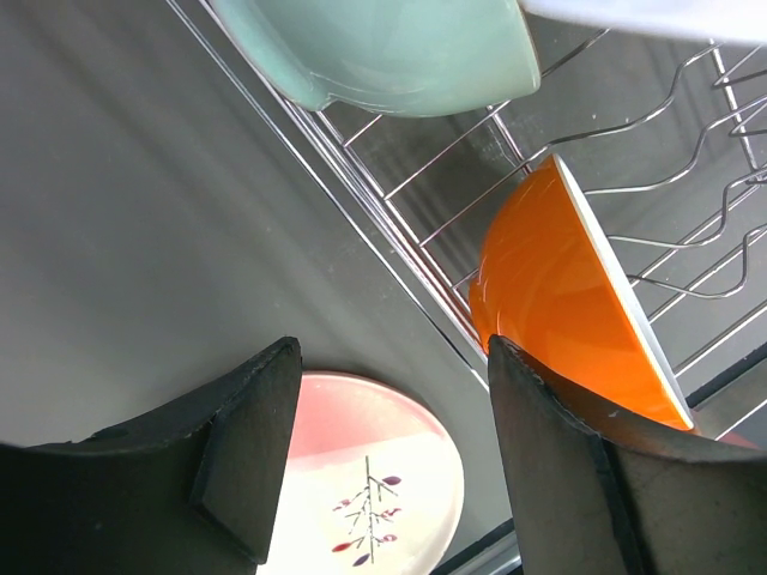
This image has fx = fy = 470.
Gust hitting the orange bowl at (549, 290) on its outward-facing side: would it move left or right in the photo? left
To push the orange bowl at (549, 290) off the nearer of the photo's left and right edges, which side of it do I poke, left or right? left
